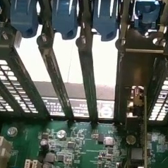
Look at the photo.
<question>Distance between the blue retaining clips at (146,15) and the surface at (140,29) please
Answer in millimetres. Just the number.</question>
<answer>8</answer>
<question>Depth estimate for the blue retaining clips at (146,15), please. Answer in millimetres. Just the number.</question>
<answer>137</answer>
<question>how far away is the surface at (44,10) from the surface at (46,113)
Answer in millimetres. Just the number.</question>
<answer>106</answer>
